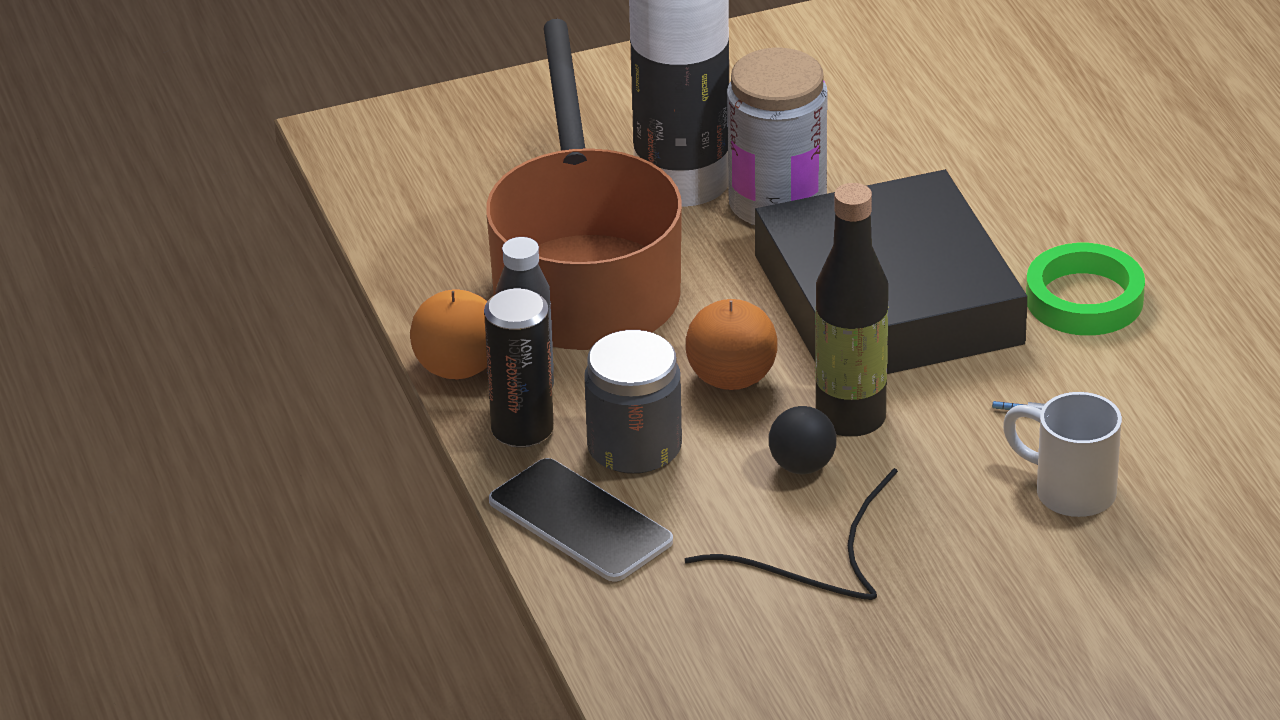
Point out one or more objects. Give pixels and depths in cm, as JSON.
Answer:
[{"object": "can", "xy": [519, 367], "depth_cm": 339.3}, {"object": "ball", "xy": [802, 440], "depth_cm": 337.7}]

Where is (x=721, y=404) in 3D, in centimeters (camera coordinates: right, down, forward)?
(6.9, 3.8, 349.0)

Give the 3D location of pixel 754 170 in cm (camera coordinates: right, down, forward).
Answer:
(10.2, -16.8, 364.3)

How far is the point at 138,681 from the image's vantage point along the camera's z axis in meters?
4.557

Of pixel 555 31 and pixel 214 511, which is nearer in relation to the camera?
pixel 555 31

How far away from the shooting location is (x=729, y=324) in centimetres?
346.2

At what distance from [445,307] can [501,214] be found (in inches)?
5.94

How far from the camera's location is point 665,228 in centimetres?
362.3

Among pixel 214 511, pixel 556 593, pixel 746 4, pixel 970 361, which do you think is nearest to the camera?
pixel 556 593

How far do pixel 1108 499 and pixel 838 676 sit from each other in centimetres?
30.2

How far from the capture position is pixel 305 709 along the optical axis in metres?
4.515

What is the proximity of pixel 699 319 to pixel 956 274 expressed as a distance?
23.3cm

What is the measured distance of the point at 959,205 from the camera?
3.615 meters

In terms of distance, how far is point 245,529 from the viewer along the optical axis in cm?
475.6

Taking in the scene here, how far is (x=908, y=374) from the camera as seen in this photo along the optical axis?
351.6cm

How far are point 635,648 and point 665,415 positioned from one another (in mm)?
230

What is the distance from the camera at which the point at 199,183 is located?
5297 millimetres

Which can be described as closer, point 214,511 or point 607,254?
point 607,254
